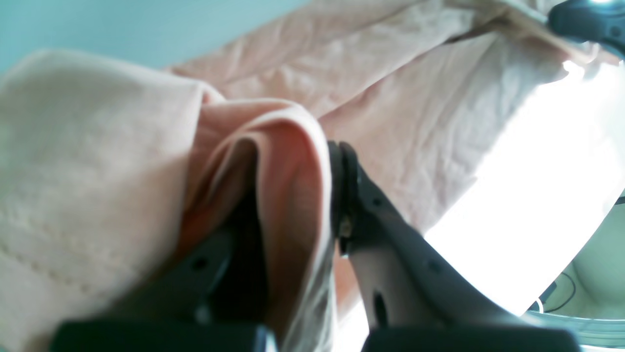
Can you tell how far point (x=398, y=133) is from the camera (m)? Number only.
0.213
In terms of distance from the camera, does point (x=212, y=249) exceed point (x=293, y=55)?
no
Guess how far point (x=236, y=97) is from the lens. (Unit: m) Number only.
0.189
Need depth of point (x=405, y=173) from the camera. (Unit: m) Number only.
0.203
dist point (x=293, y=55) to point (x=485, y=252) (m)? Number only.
0.220
